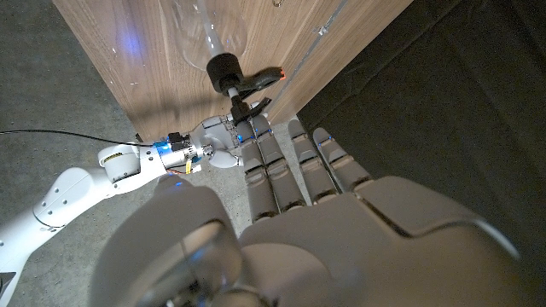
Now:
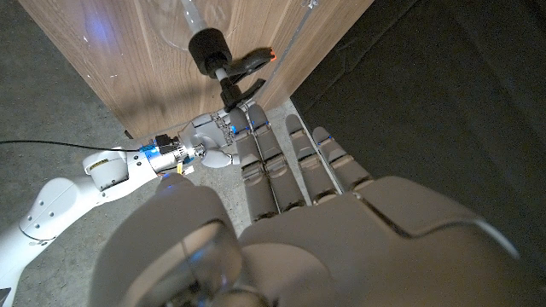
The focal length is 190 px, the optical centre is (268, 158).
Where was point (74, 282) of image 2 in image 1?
[69, 279]
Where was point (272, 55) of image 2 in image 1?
[282, 74]
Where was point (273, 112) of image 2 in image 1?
[279, 127]
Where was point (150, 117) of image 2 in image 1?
[162, 122]
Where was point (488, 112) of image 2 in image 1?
[489, 144]
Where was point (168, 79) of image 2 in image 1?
[182, 90]
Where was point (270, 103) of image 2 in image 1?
[276, 118]
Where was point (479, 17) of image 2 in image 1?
[480, 54]
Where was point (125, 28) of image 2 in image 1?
[150, 43]
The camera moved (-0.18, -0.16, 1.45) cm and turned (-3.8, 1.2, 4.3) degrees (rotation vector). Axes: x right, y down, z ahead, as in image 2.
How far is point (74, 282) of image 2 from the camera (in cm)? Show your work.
In image 1: (69, 279)
Lens distortion: small, but non-square pixels can throw off triangulation
Estimated depth ~ 79.4 cm
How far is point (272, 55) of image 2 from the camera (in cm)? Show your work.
In image 1: (282, 74)
Lens distortion: small, but non-square pixels can throw off triangulation
Estimated depth ~ 49.9 cm
